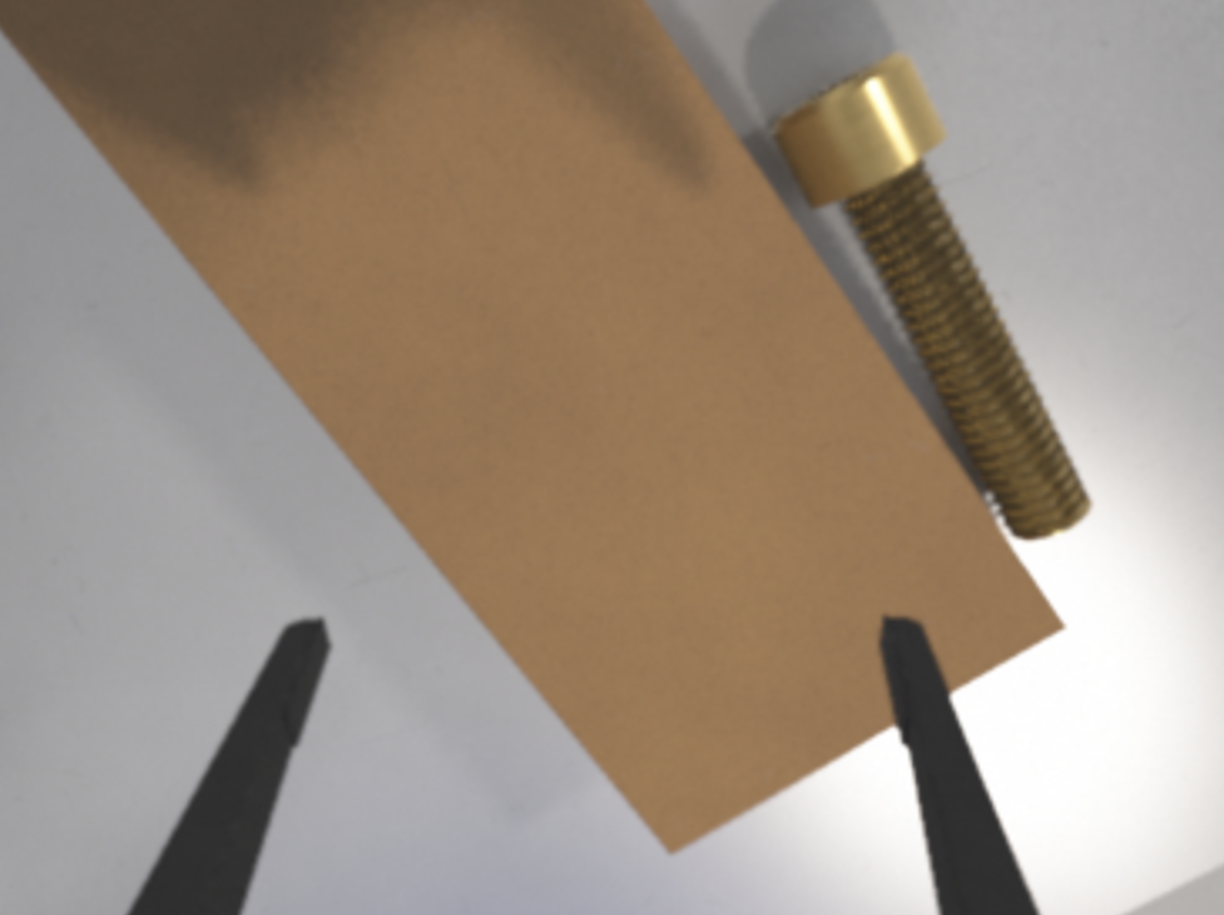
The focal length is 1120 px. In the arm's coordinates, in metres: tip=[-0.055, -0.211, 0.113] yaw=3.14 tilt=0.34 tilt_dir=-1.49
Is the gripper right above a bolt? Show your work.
Bolt: pixel (933, 283)
Going straight down, the gripper lands at: (638, 448)
Gap right in the image ≈ 0.060 m
Gap up in the image ≈ 0.027 m
Image right, in the arm's axes = (cos(yaw), sin(yaw)) = (cos(3.14), sin(3.14)) = (-1.000, 0.002)
Image up, in the arm's axes = (-sin(yaw), cos(yaw)) = (-0.002, -1.000)
Move = gap right × image right + gap up × image up = 0.060 × (-1.000, 0.002) + 0.027 × (-0.002, -1.000) = (-0.060, -0.027) m
Target = tip + move = (-0.055, -0.211) + (-0.060, -0.027) = (-0.115, -0.238) m
Distance to move = √((-0.060)² + (-0.027)²) = 0.066 m
Lined up (within 0.02 m)? 0.066 ≥ 0.02, so no
